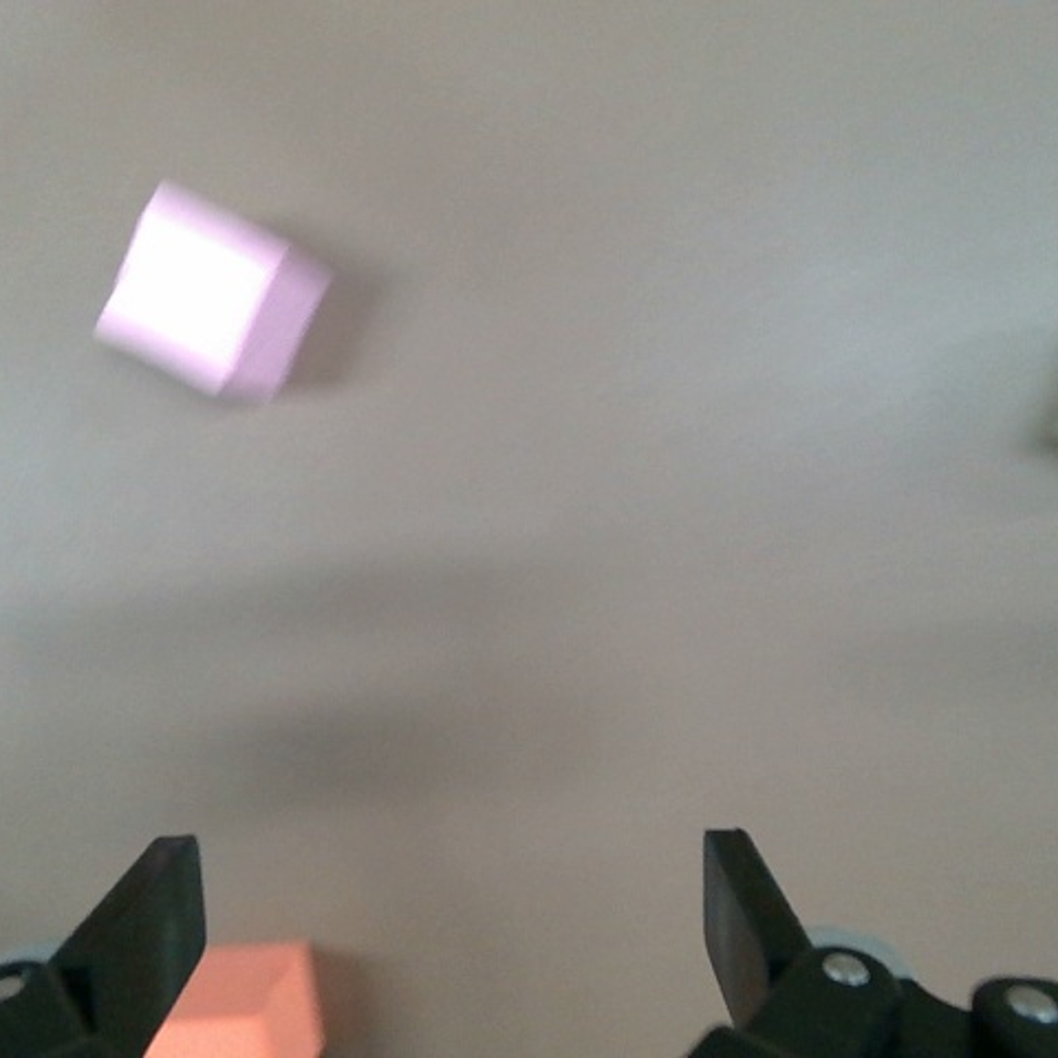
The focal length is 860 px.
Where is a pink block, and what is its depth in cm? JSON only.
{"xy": [214, 298], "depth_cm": 35.3}
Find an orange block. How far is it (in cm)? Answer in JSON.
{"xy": [250, 1003], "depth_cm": 40.5}
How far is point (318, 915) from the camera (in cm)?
44.8
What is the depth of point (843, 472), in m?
0.404
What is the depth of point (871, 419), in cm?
40.1
